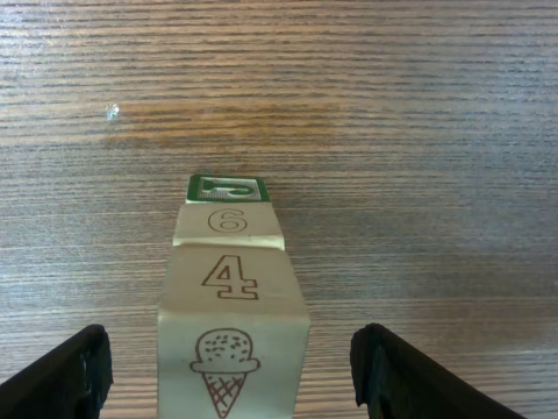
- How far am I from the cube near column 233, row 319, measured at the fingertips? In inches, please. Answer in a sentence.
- The cube near column 233, row 319 is 1.0 inches away.
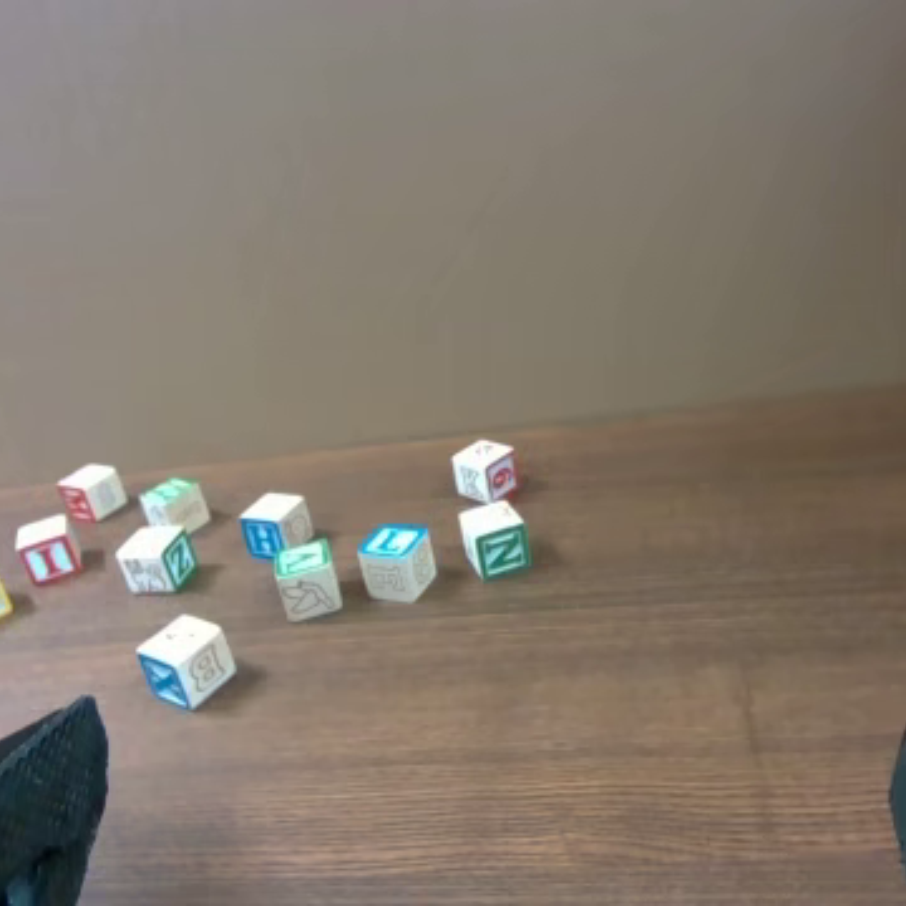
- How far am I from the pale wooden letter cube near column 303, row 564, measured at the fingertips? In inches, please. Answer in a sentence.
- The pale wooden letter cube near column 303, row 564 is 14.4 inches away.
